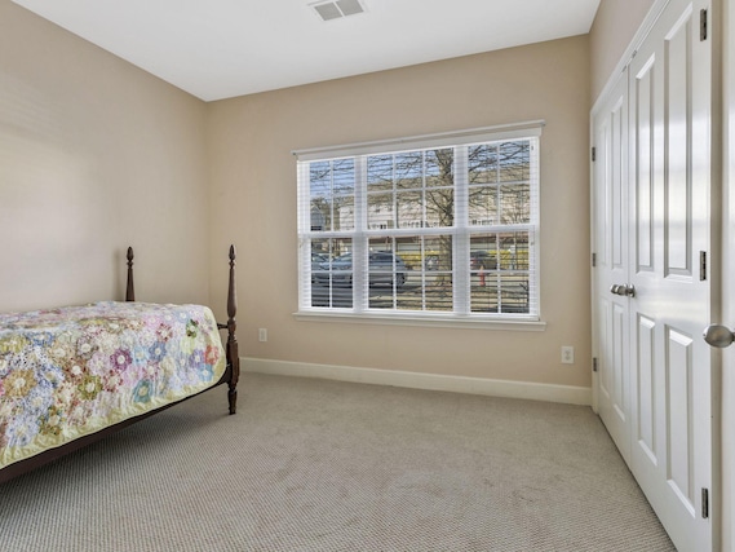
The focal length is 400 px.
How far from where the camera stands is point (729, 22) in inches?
40.6

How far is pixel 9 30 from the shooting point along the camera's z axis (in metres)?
2.46

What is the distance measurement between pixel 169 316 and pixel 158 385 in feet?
1.33

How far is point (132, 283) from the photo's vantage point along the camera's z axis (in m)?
3.16

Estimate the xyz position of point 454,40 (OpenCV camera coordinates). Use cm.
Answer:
(63, -169, 284)

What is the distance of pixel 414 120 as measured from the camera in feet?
10.5

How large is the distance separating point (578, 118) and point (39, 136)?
142 inches

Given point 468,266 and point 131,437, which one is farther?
point 468,266

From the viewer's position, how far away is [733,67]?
100cm

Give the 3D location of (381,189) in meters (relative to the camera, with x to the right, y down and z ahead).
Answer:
(0.13, -0.74, 3.38)

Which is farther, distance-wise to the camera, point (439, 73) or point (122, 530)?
point (439, 73)

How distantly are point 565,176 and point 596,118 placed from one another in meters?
0.41

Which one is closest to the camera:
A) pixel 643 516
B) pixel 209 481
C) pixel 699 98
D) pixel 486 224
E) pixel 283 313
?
pixel 699 98

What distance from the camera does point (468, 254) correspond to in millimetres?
3124

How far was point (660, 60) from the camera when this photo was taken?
58.4 inches

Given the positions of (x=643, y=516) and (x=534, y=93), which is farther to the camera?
(x=534, y=93)

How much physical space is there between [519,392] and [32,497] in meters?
2.88

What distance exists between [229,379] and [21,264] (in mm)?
1436

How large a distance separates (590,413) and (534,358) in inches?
19.8

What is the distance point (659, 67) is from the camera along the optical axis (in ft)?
4.91

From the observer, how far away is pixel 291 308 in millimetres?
3698

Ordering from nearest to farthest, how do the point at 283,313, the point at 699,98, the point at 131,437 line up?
the point at 699,98, the point at 131,437, the point at 283,313

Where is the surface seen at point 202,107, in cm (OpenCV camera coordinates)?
(-159, -163, 392)
